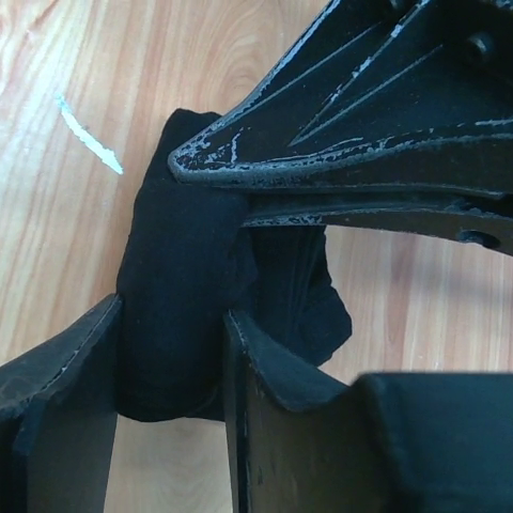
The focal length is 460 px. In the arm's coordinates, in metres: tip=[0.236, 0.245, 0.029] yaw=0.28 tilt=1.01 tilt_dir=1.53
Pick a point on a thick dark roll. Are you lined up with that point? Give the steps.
Thick dark roll: pixel (180, 246)
Going straight down, the gripper lands at: (171, 309)
Error right in the image ≈ -0.008 m
Error up in the image ≈ 0.019 m
Image right, in the arm's axes = (cos(yaw), sin(yaw)) = (cos(0.28), sin(0.28)) = (0.961, 0.276)
Image up, in the arm's axes = (-sin(yaw), cos(yaw)) = (-0.276, 0.961)
Move = error right × image right + error up × image up = -0.008 × (0.961, 0.276) + 0.019 × (-0.276, 0.961) = (-0.013, 0.016) m
New position = tip + move = (0.236, 0.245) + (-0.013, 0.016) = (0.223, 0.261) m
Distance to move = √((-0.013)² + 0.016²) = 0.021 m
Lined up (within 0.02 m)? 0.021 ≥ 0.02, so no
